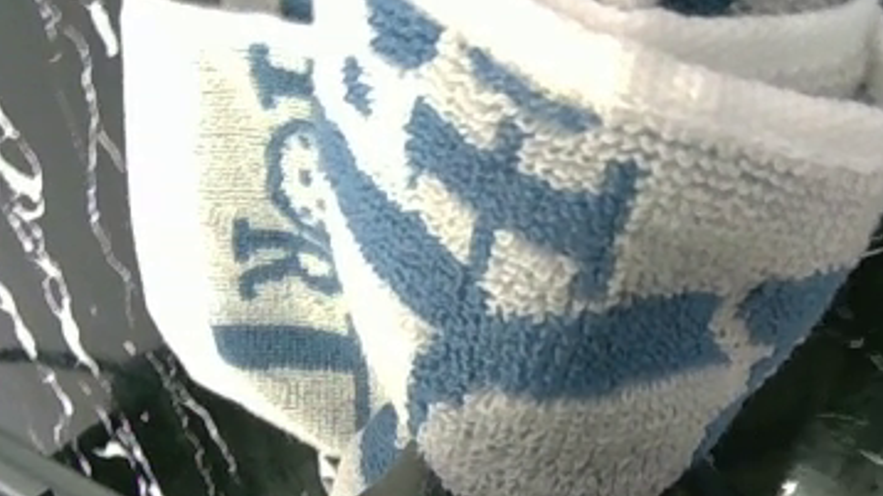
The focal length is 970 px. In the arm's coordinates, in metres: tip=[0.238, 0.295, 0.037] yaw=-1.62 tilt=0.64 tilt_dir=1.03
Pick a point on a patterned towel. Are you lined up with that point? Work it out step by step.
Patterned towel: pixel (509, 215)
Where the gripper would land, going straight down: (641, 338)
Error right in the picture ≈ 0.018 m (as if seen from straight overhead; perspective puts the point's pixel left of the landing spot)
Error up in the picture ≈ 0.057 m
Picture right, in the arm's axes = (cos(yaw), sin(yaw)) = (cos(-1.62), sin(-1.62)) = (-0.049, -0.999)
Picture up, in the arm's axes = (-sin(yaw), cos(yaw)) = (0.999, -0.049)
Move = error right × picture right + error up × picture up = 0.018 × (-0.049, -0.999) + 0.057 × (0.999, -0.049) = (0.056, -0.021) m
Target = tip + move = (0.238, 0.295) + (0.056, -0.021) = (0.294, 0.274) m
Distance to move = √(0.056² + (-0.021)²) = 0.060 m
Lined up (within 0.02 m)? 0.060 ≥ 0.02, so no
